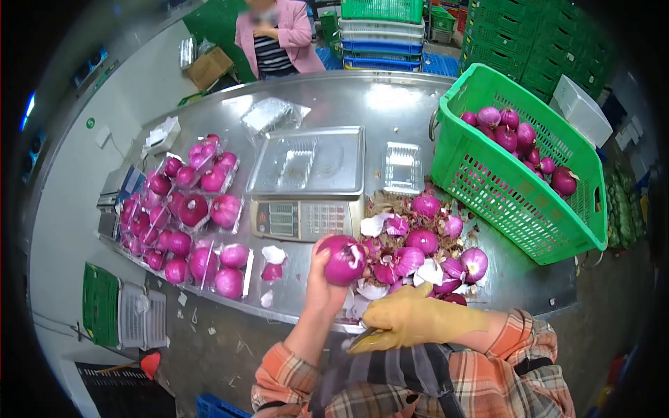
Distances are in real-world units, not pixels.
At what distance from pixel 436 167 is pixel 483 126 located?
9.57 inches

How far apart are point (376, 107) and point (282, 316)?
33.56 inches

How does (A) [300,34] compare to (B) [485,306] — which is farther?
(A) [300,34]

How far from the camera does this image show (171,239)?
51.4 cm

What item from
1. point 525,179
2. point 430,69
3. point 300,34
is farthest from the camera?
point 430,69

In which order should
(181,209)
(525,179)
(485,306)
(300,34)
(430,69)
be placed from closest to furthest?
(525,179) < (485,306) < (181,209) < (300,34) < (430,69)

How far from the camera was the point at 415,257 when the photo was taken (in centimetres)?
45.0

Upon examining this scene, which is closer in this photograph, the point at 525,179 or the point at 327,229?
the point at 525,179

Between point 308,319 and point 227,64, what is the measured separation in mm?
2495

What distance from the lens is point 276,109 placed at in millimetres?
698

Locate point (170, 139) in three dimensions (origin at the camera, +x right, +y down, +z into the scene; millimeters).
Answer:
(-1003, -434, 924)

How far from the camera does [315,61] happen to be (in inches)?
38.54

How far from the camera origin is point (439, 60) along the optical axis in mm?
2000

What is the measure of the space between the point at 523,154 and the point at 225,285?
1046 mm

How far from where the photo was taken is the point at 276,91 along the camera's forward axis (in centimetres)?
103.0

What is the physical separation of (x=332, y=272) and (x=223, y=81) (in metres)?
2.367

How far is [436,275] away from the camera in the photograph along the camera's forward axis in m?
0.430

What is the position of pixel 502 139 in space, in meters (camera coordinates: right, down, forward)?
(0.514, -0.231, 0.499)

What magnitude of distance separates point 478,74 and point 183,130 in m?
1.665

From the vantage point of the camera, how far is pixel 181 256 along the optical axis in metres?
0.504

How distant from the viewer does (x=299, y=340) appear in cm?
29.6

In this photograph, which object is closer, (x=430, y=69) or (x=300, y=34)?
(x=300, y=34)

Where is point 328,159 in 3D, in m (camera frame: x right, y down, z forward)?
(-0.030, -0.151, 0.591)
